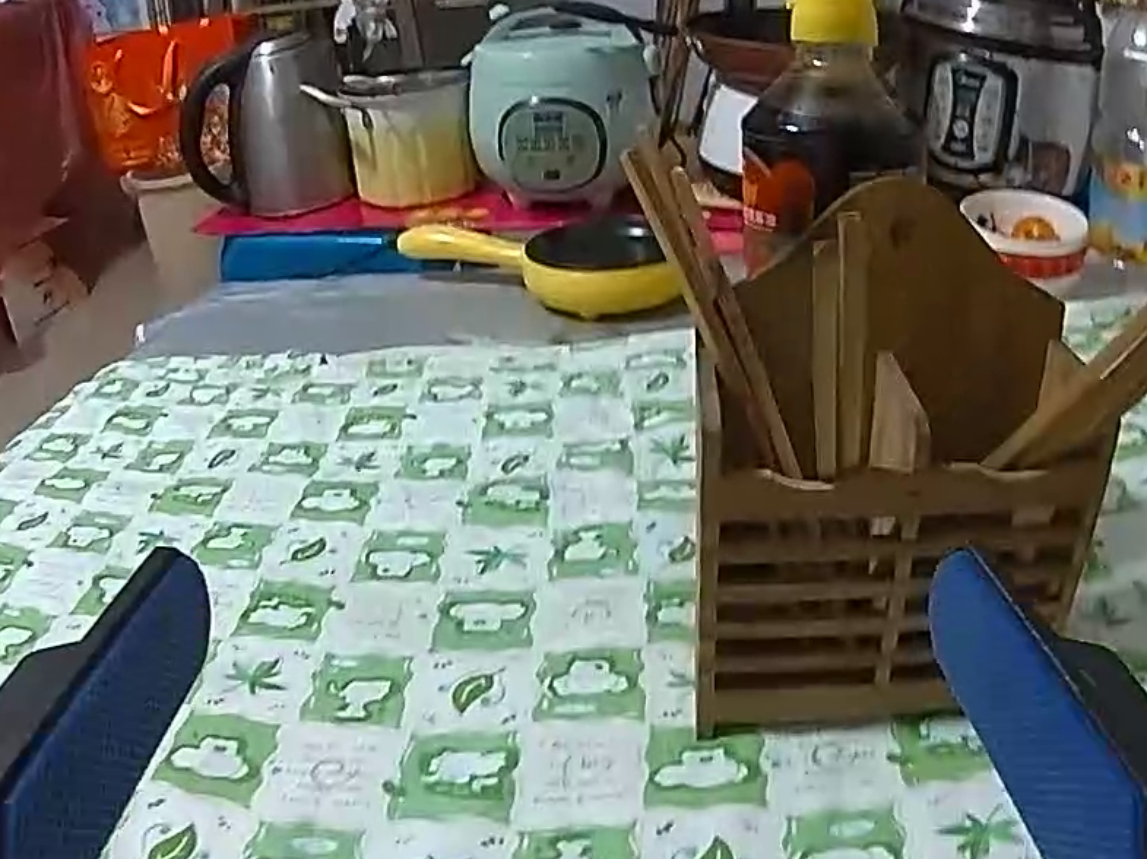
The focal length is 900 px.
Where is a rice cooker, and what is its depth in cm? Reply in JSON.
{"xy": [564, 108], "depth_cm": 93.2}
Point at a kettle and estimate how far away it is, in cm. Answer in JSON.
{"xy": [288, 148], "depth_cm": 103.8}
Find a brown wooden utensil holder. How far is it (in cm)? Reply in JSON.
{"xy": [816, 576], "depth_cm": 28.7}
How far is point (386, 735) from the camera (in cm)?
31.9
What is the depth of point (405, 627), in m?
0.382
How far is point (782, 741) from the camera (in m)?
0.307
